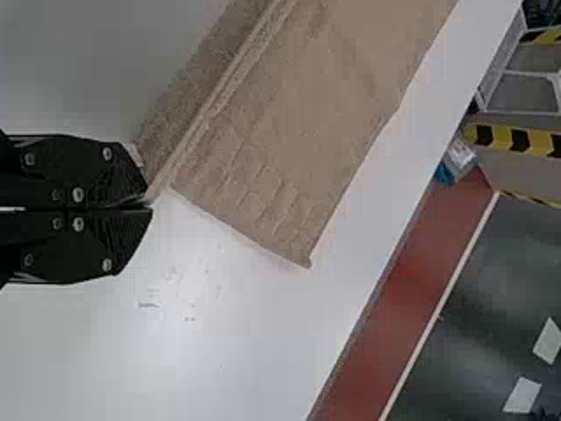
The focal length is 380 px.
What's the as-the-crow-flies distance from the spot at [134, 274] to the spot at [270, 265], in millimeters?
~147 mm.

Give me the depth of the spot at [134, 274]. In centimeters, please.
~31.0 cm.

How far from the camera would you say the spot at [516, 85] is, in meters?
~2.090 m.

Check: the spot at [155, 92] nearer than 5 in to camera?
Nope.

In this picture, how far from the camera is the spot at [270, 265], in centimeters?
~40.7 cm.

